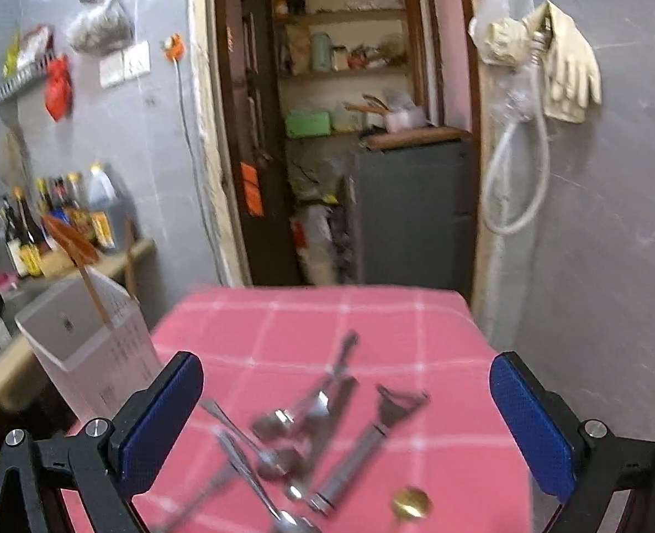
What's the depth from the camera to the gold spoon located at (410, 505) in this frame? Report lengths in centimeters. I'd estimate 20.6 cm.
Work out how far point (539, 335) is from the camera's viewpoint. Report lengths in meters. Looks like 0.789 m.
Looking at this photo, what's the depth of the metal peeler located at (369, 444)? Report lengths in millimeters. About 264 mm from the camera.
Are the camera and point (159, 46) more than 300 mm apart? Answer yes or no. yes
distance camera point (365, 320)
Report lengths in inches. Roughly 17.6 in.
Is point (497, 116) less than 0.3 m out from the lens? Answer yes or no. no
